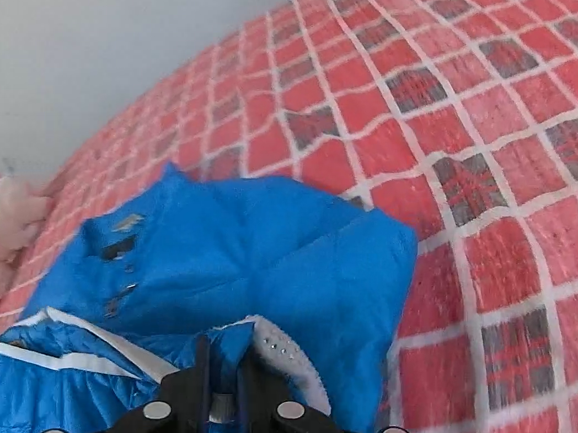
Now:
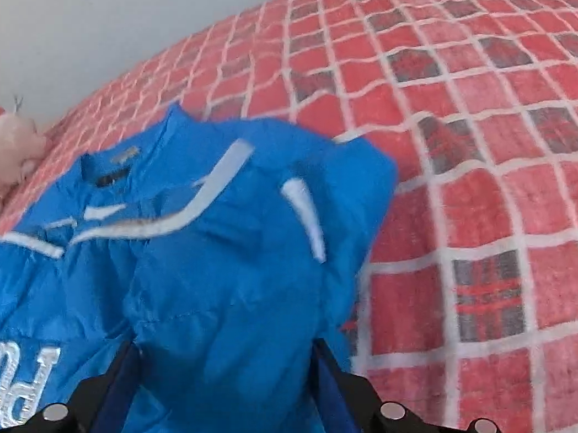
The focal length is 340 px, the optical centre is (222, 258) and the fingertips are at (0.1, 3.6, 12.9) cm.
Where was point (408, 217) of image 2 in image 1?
[433, 281]
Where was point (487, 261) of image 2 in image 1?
[515, 321]
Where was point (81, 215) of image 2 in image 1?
[94, 294]
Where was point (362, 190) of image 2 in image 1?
[386, 278]
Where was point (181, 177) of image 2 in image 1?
[191, 252]
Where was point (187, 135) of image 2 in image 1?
[187, 202]
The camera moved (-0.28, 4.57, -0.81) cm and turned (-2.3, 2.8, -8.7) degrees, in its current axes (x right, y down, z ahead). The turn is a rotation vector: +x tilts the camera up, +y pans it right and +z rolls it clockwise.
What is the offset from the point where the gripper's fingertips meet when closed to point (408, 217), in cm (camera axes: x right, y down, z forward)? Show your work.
Same point in image 1: (433, 281)
Lens distortion: too large to triangulate
Depth by eye: about 16.8 cm
Right of the camera: about 10.4 cm
Down from the camera: about -2.3 cm
From the fingertips = (right, down, depth) - fingertips = (10.4, -2.3, 16.8) - (0.1, 3.6, 12.9) = (10.3, -5.9, 3.9) cm
Would closing now pinch that exact spot? no
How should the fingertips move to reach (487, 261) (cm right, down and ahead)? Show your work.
Same point in image 1: (515, 321)
Lens distortion: too large to triangulate
Depth by eye: about 13.3 cm
Right of the camera: about 13.4 cm
Down from the camera: about 0.1 cm
From the fingertips = (right, down, depth) - fingertips = (13.4, 0.1, 13.3) - (0.1, 3.6, 12.9) = (13.3, -3.5, 0.4) cm
Would closing now pinch that exact spot? no
